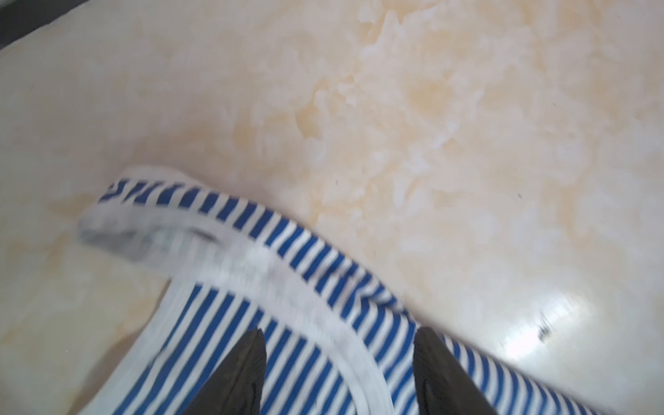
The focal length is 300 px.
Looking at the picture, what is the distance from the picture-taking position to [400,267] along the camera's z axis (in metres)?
0.176

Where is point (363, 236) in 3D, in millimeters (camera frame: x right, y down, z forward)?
(18, 15, 174)

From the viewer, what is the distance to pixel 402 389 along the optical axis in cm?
17.9

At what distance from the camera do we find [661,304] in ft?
0.595

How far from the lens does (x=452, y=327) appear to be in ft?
0.587

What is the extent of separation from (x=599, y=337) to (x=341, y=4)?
23.8cm

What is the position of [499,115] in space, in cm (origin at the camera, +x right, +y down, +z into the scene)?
(10.0, -5.2, 17.2)

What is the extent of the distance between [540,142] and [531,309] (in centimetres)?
9.3

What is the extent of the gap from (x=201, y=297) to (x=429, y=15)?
0.201m

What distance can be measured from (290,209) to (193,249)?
58 millimetres

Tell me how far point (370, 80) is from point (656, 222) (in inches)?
7.50

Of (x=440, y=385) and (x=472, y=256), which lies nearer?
(x=440, y=385)

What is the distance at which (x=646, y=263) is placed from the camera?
180mm

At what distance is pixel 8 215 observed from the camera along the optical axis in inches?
6.62

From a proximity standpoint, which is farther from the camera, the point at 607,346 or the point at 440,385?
the point at 607,346

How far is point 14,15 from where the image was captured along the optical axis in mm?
163

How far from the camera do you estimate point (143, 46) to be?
165mm

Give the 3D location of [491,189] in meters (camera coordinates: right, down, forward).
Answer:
(0.094, -0.011, 0.175)

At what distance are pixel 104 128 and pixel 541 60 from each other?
257 mm

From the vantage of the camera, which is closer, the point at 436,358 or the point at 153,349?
the point at 436,358

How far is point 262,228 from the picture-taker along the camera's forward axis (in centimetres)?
17.1
